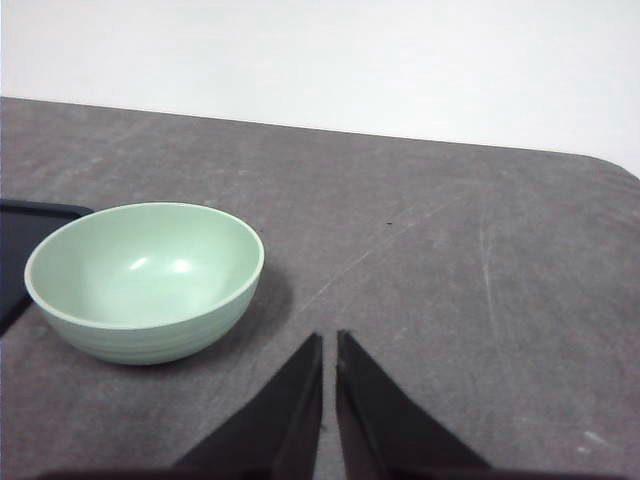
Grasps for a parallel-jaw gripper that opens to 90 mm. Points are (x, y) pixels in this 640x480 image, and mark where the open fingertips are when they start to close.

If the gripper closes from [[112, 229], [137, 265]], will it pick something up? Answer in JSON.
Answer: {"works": true}

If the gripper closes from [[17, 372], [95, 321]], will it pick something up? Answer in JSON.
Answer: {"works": true}

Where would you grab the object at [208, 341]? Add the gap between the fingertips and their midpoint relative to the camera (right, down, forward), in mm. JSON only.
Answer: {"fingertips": [[0, 327], [104, 300]], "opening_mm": 55, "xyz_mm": [-162, 44, 270]}

